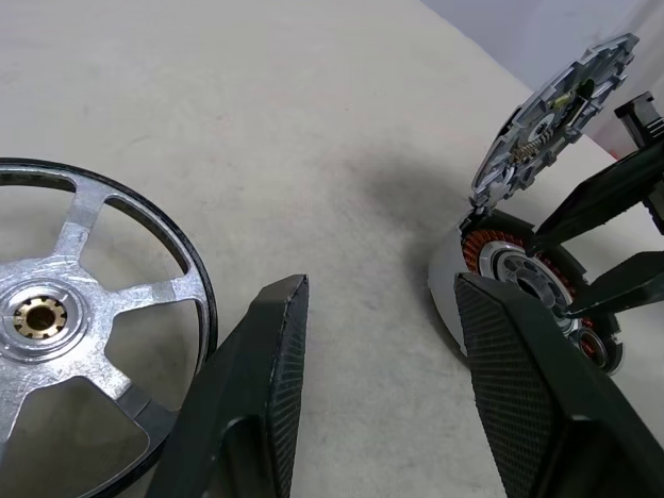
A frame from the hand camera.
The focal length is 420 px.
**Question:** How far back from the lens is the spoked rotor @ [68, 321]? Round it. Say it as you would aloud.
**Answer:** ten centimetres

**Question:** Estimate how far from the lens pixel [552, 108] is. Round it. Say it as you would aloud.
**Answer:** eighteen centimetres

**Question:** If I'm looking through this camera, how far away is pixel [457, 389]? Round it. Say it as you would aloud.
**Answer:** seventeen centimetres

